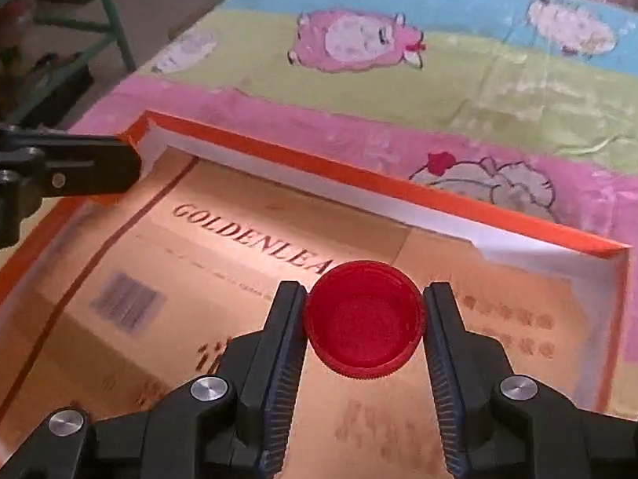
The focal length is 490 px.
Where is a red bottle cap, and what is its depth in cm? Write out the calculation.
Pixel: (362, 314)
Endpoints: (364, 261), (364, 378)
Span in the image = 378 − 261 = 117 px
True span ≈ 2.9 cm
Depth = focal length × true span ÷ span in the image = 490 × 2.9 ÷ 117 = 12.1 cm
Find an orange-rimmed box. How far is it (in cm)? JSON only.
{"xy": [122, 297], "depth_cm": 22.2}
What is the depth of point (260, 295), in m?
0.227
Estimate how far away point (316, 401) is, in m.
0.188
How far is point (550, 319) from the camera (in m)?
0.210
